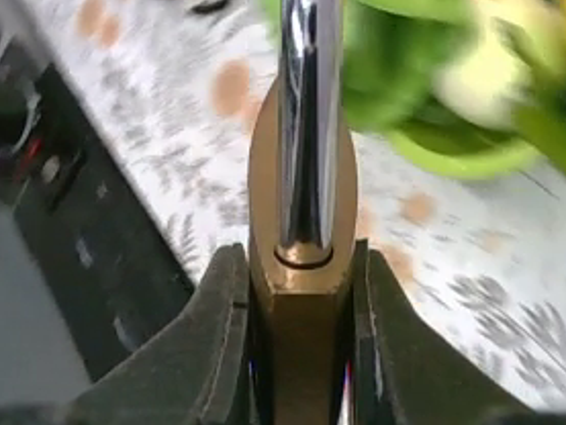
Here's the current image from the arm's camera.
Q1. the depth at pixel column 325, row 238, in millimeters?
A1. 107 millimeters

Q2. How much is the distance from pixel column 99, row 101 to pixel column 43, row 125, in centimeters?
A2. 8.2 centimeters

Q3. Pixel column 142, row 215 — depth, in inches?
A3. 23.9 inches

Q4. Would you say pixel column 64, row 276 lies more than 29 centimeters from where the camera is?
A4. Yep

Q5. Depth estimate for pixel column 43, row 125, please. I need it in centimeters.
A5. 72.1 centimeters

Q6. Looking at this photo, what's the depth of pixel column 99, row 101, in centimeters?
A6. 66.7 centimeters

